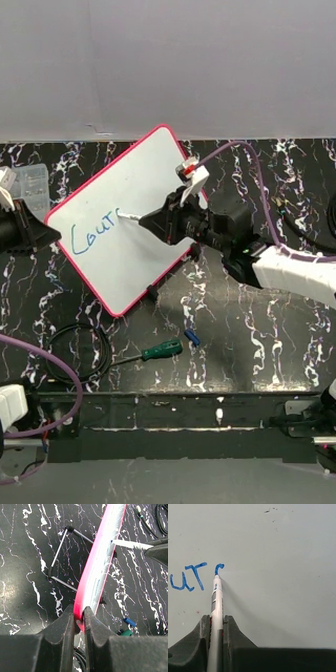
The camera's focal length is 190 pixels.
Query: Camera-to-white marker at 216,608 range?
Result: around 146 mm
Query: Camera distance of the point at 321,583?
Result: around 175 mm
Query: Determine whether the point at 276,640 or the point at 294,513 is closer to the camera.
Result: the point at 294,513
